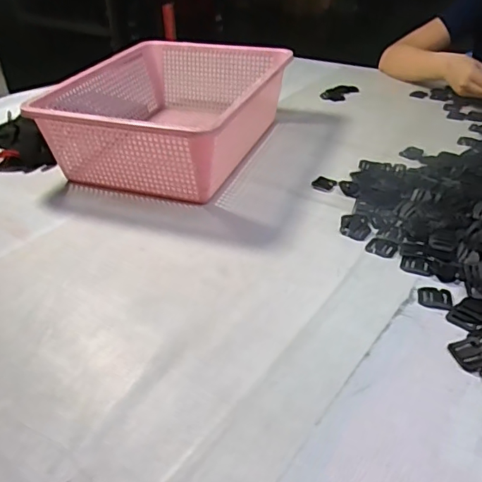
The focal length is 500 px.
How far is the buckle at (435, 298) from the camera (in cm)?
54.2
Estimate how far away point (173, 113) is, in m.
0.81
